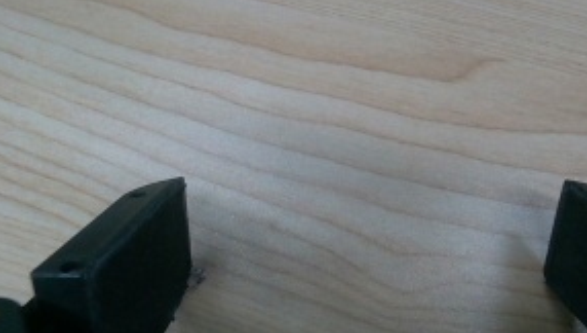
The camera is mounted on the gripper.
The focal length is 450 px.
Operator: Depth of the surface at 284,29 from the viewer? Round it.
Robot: ~14 cm
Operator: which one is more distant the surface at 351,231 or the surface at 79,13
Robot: the surface at 79,13
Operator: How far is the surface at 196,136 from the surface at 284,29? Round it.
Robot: ~4 cm
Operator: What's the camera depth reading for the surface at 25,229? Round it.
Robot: ~11 cm
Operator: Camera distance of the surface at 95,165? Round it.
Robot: ~12 cm
